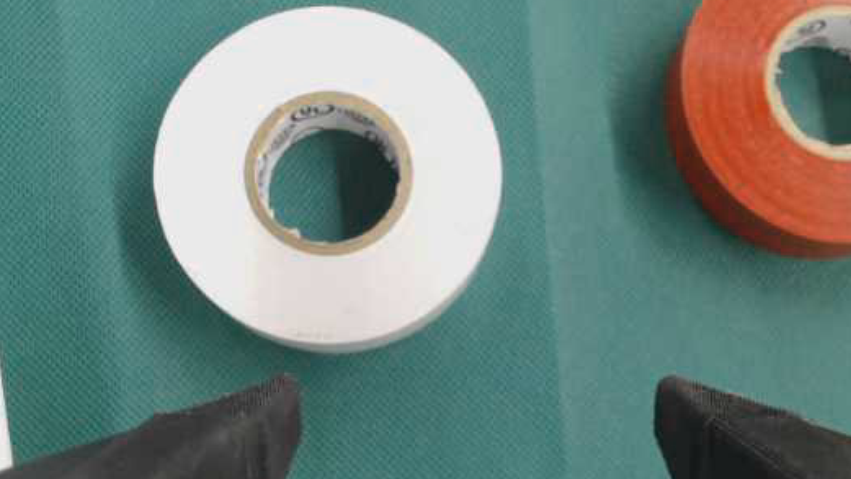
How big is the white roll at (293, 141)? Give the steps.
Physical span ≈ 7.6 cm
Edges: (207, 55), (452, 300)
Apparent span = sqrt((452 - 207)^2 + (300 - 55)^2) = 346 px
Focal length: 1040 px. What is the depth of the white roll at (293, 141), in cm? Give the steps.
Depth = focal length * physical span / apparent span = 1040 * 7.6 / 346 = 22.8 cm
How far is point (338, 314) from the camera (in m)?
0.223
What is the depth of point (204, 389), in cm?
23.9
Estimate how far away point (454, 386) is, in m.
0.241
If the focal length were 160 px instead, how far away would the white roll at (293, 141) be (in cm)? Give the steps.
Depth = focal length * physical span / apparent span = 160 * 7.6 / 346 = 3.5 cm
